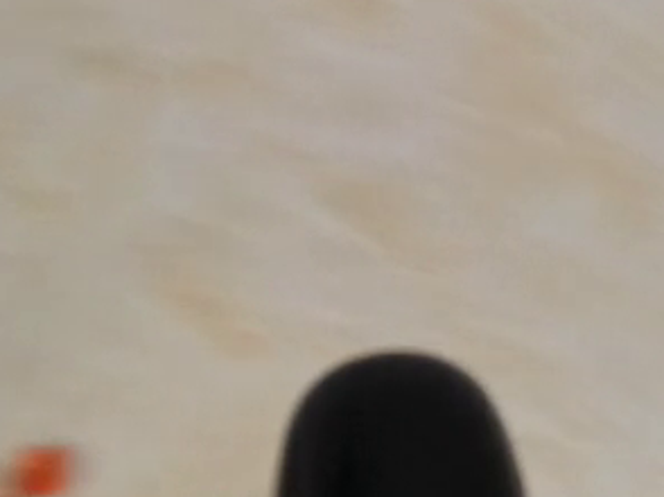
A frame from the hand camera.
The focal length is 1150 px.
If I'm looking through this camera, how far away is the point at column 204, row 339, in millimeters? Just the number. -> 334
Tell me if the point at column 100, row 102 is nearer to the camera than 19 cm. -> no
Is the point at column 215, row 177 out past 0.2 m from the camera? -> yes
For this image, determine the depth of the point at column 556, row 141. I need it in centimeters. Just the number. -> 31.5
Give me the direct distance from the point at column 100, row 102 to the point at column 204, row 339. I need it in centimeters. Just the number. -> 11.8
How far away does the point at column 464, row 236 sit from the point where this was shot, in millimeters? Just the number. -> 313
